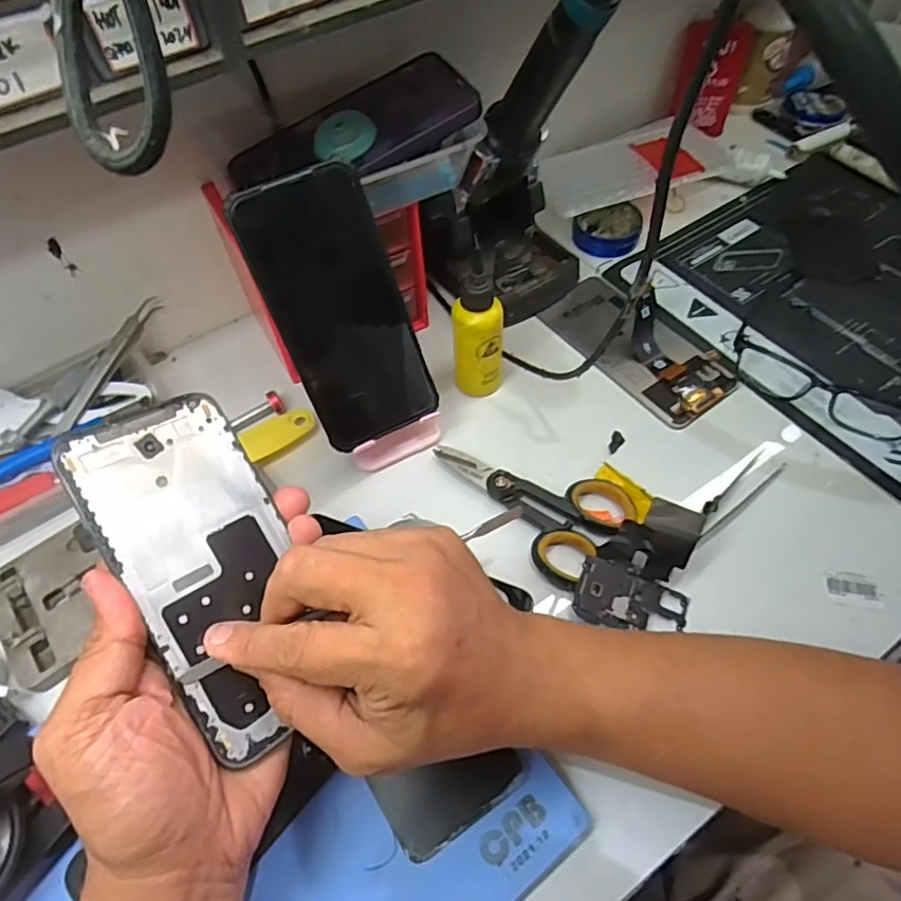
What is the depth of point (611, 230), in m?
0.537
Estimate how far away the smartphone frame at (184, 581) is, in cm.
27.2
